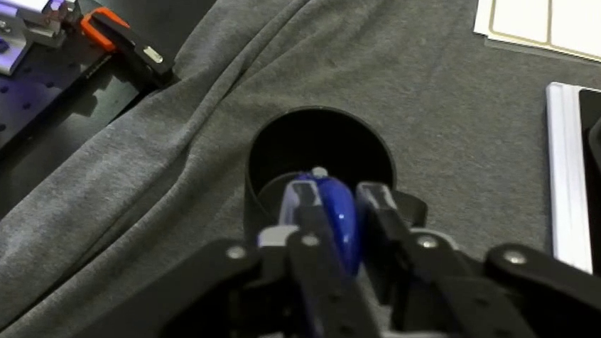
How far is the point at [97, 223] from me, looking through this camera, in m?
0.340 m
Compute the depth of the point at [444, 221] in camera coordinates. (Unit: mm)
394 mm
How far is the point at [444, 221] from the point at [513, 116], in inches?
4.6 in
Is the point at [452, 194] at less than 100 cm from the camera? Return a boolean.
True
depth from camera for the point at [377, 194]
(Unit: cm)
16.2 cm
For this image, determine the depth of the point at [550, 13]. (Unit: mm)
500 mm
